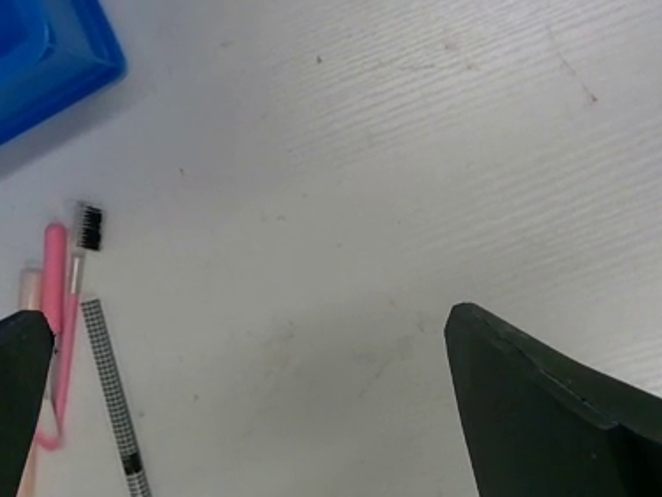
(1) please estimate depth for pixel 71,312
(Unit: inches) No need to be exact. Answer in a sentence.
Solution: In this image, the depth of pixel 71,312 is roughly 14 in.
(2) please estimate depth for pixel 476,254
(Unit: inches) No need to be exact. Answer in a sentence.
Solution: In this image, the depth of pixel 476,254 is roughly 13 in.
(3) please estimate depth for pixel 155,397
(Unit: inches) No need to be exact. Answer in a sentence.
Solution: In this image, the depth of pixel 155,397 is roughly 14 in.
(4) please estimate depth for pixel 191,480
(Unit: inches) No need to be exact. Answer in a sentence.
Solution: In this image, the depth of pixel 191,480 is roughly 14 in.
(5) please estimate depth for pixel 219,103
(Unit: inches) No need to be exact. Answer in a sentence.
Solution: In this image, the depth of pixel 219,103 is roughly 13 in.
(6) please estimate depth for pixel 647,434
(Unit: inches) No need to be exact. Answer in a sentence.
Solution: In this image, the depth of pixel 647,434 is roughly 3 in.
